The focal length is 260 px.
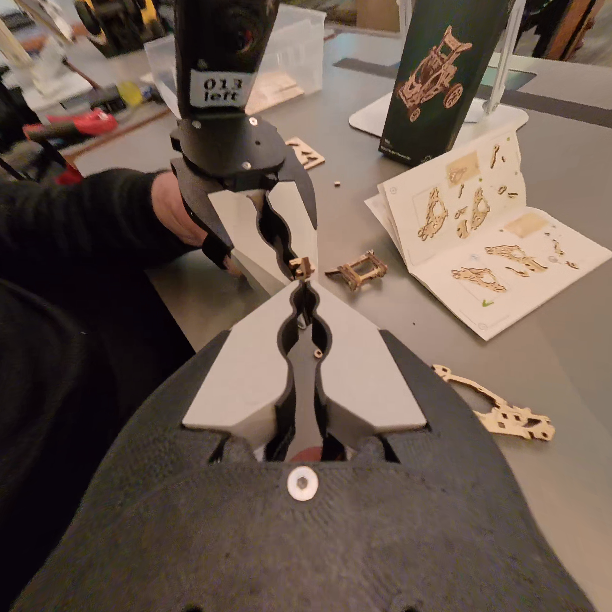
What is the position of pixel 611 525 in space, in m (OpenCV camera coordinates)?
(0.175, 0.126, 0.147)

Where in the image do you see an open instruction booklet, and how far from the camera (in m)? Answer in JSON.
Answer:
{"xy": [496, 248], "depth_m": 0.254}

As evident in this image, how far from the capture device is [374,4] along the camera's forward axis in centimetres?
247.8

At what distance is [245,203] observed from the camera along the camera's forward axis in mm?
167

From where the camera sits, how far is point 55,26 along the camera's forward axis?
2.008ft

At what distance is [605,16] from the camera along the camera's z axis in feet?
6.87

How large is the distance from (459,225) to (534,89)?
1.230 ft

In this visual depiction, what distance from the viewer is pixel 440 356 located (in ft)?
0.69

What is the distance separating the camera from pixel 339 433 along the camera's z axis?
2.88 inches

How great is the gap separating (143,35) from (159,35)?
71 millimetres

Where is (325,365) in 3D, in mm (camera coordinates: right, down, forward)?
(6, 19, 80)

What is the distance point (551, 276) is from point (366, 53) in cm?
67.7

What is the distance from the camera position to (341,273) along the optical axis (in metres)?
0.26

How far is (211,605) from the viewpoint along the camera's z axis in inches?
1.44

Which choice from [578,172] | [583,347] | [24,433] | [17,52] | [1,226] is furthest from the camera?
[17,52]

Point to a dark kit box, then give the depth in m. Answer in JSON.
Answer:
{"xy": [437, 76], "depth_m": 0.275}

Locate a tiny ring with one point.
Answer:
(317, 353)

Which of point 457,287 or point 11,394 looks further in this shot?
point 457,287

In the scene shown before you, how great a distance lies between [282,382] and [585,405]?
233 millimetres

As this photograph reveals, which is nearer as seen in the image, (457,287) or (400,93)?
(457,287)
